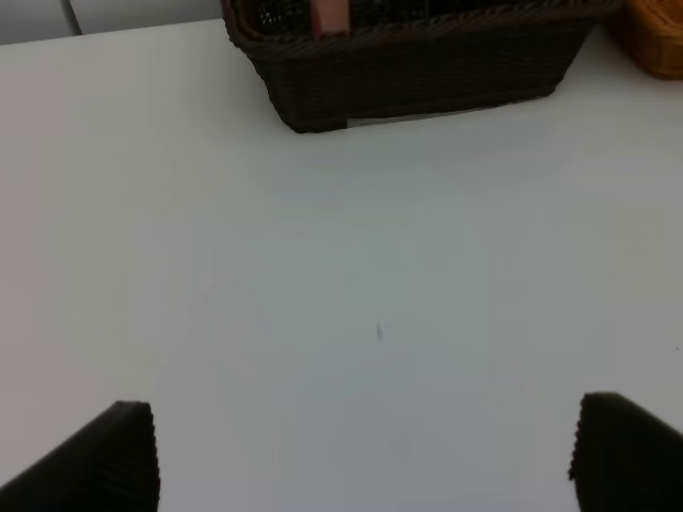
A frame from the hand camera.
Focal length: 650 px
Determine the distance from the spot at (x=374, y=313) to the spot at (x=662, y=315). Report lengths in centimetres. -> ~18.1 cm
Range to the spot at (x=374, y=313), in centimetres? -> ~42.0 cm
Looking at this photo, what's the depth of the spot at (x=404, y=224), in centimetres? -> ~46.5 cm
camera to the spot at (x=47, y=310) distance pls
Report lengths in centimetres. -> ~43.0 cm
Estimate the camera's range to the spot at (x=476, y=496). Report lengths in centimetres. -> ~34.8 cm
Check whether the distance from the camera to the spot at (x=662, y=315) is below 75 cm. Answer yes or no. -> yes
